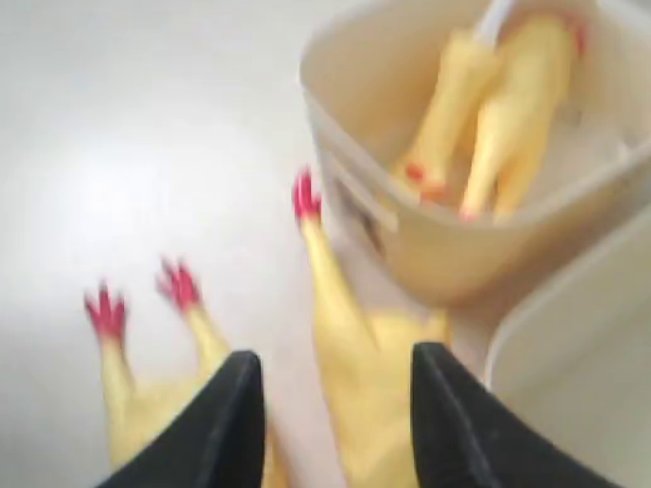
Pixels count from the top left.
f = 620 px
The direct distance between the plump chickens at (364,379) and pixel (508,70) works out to 21.6 cm.
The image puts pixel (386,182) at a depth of 30.4 cm.
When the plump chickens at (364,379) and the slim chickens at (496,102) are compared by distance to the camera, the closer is the plump chickens.
